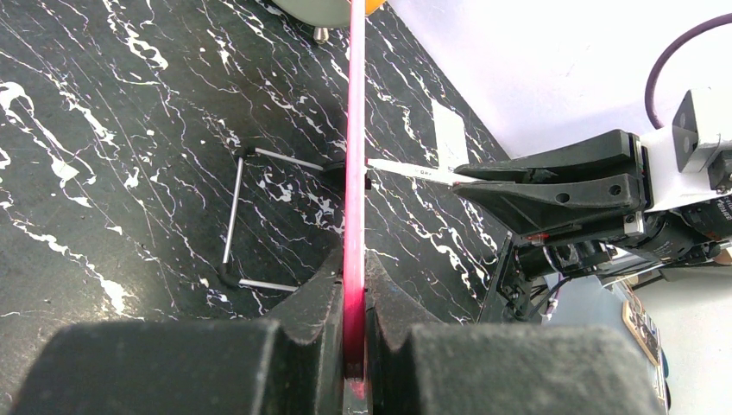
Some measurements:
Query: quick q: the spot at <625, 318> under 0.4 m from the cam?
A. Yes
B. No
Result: B
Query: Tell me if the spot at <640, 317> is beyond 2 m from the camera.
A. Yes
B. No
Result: B
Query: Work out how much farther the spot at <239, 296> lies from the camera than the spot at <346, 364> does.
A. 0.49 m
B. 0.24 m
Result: B
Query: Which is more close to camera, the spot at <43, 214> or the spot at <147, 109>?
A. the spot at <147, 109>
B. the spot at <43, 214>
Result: B
